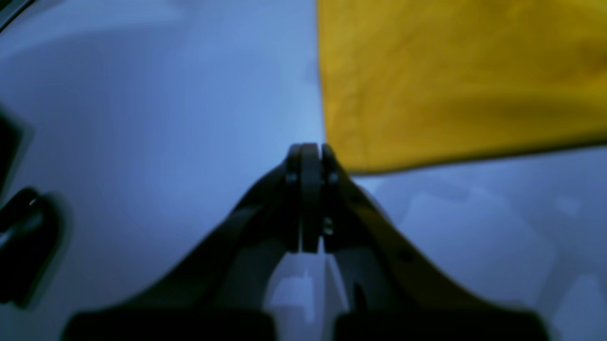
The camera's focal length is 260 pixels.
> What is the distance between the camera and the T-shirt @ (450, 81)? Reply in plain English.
Close to 0.14m.
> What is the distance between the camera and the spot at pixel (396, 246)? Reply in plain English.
Close to 0.07m.
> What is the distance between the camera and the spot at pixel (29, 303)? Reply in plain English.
Close to 0.21m.
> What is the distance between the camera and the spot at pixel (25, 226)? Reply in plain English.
Close to 0.21m.
